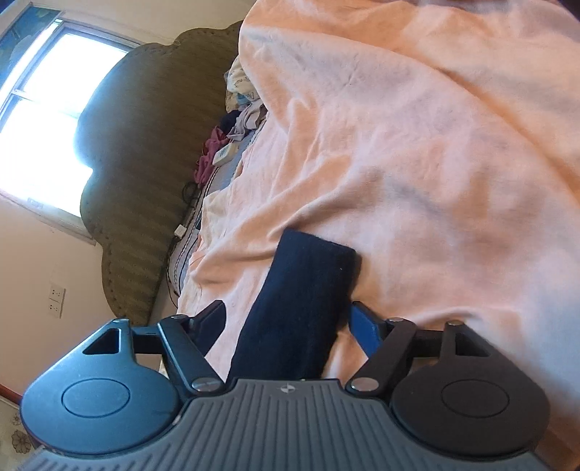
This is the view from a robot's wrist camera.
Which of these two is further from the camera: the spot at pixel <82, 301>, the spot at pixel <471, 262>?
spot at pixel <82, 301>
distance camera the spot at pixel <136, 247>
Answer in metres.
1.127
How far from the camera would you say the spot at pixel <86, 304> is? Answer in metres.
1.035
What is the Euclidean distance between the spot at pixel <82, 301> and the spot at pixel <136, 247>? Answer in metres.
0.415
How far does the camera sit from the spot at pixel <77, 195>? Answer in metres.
1.025
